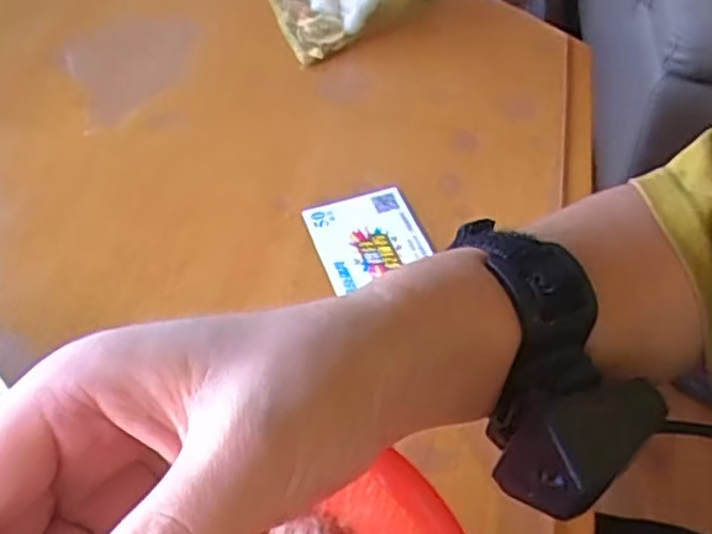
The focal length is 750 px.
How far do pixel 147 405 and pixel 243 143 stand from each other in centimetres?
26.8

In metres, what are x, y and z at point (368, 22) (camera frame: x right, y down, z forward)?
(0.008, -0.160, 0.485)

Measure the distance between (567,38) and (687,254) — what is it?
0.250 metres

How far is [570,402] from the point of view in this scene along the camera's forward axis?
0.252 meters

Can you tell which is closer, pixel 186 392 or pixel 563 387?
pixel 186 392

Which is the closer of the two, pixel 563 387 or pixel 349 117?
pixel 563 387

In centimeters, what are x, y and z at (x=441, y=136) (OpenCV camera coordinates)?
(5.1, -7.8, 44.2)

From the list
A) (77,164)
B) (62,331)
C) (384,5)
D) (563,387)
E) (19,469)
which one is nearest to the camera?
(19,469)

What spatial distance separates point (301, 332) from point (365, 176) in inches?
9.11

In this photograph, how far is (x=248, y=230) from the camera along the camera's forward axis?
39.1 centimetres

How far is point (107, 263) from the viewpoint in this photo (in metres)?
0.382

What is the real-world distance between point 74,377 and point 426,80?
1.141 ft

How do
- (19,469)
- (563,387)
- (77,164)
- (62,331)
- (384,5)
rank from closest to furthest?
(19,469) < (563,387) < (62,331) < (77,164) < (384,5)

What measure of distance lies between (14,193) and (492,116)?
279 millimetres

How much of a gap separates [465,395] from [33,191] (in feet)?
0.910

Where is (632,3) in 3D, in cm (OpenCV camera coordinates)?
(39.3, -37.6, 105.1)

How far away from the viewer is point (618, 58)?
117.2cm

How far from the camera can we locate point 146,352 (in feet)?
0.590

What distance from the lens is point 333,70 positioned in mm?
477

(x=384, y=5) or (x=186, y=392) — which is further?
(x=384, y=5)

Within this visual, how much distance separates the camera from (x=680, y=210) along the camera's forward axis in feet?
1.005

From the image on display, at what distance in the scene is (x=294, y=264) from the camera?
1.241 feet

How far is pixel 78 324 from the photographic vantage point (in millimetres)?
369
